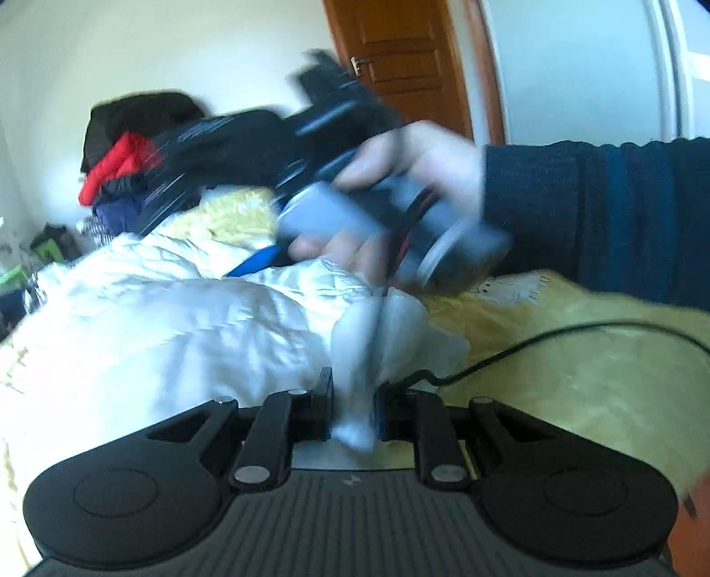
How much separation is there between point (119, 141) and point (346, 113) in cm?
157.6

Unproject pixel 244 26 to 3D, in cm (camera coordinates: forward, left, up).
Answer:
(151.6, 67.7, 163.3)

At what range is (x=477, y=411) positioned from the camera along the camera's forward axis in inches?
3.32

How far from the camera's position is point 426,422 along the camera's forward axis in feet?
0.264

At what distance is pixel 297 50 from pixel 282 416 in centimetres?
223.6

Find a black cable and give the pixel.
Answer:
(552, 333)

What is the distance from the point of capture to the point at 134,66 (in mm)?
1438

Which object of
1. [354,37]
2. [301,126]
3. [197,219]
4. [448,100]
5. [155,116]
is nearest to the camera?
[301,126]

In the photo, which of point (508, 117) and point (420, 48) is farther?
point (420, 48)

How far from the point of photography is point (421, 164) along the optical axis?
189mm

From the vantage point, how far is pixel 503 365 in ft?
0.580

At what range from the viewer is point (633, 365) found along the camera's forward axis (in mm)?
137

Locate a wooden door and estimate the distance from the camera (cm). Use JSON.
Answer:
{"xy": [400, 60], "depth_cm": 188.1}

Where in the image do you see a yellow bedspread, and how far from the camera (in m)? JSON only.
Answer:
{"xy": [579, 378], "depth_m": 0.147}

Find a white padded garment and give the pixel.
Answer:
(176, 320)

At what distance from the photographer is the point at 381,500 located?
2.04 inches

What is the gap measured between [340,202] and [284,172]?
0.042 meters

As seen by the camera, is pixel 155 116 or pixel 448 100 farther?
pixel 448 100

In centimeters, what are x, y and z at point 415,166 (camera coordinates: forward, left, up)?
(19.0, -3.6, 7.3)

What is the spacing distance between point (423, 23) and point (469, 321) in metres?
2.444

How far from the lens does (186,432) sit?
0.076m
